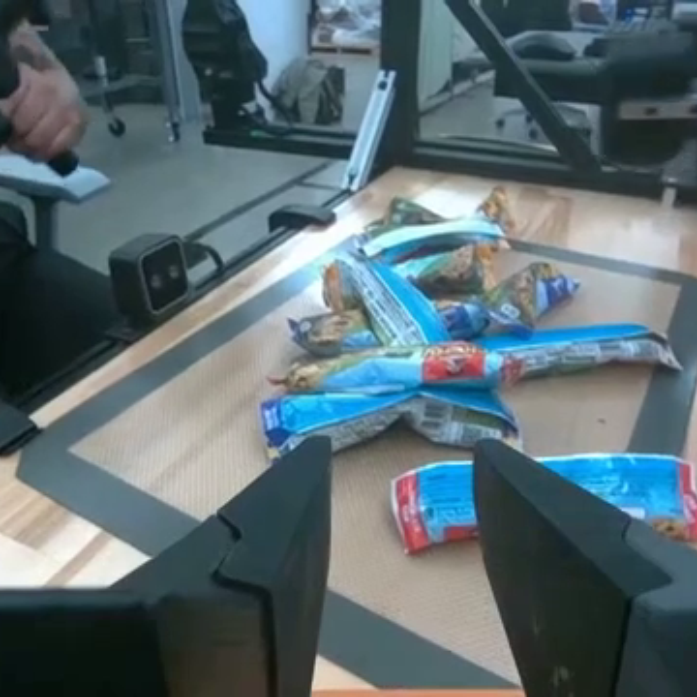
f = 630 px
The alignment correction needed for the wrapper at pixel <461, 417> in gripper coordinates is 5 centimeters to the right and 8 centimeters down.
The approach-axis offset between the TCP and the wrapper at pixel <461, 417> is 18 centimeters.
